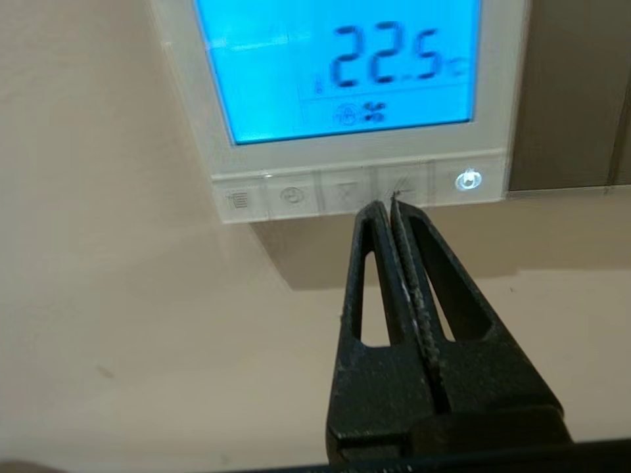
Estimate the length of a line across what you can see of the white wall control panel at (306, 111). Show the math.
True size: about 8.9 cm
Edges: (185, 111), (515, 111)
Apparent size = 515 - 185 = 330 px
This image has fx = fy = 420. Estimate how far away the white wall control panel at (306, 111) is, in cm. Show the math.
Distance = focal length * true size / apparent size = 420 * 8.9 / 330 = 11.3 cm
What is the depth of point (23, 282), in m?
0.18
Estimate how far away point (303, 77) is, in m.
0.11
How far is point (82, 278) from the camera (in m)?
0.18
